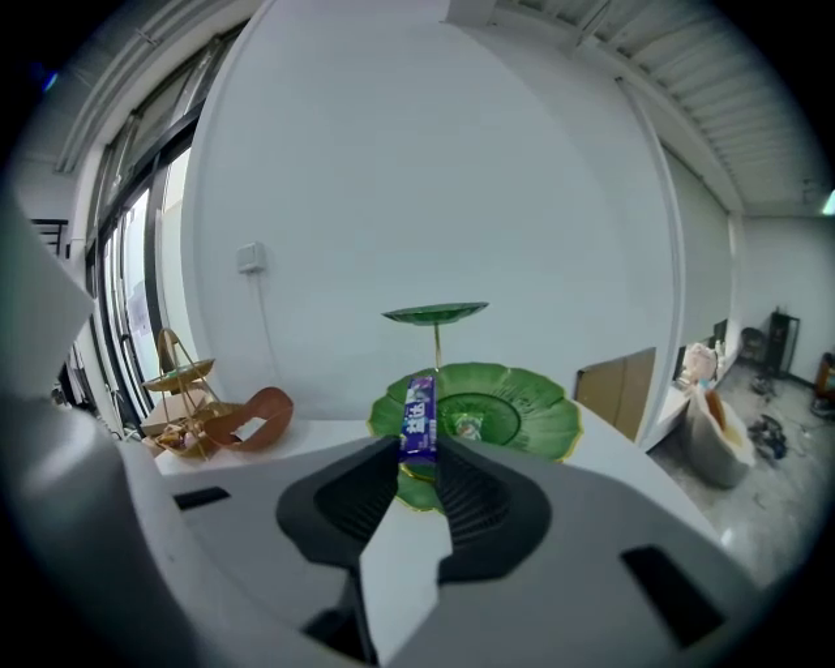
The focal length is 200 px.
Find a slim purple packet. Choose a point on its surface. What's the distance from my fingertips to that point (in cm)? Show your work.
Where the fingertips would meet: pixel (406, 429), depth ≈ 10.7 cm
Slim purple packet: pixel (419, 432), depth ≈ 11.0 cm
Forward = object depth - fingertip depth = 11.0 - 10.7 = 0.3 cm
Right of the fingertips ≈ 0.8 cm
Down from the fingertips ≈ 0.3 cm
Distance = √(forward² + right² + down²) = √(0.3² + 0.8² + 0.3²) = 0.9 cm
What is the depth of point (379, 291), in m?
0.537
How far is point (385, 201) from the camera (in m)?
0.483
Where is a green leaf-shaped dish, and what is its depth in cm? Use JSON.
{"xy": [526, 411], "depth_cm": 18.5}
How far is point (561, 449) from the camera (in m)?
0.115
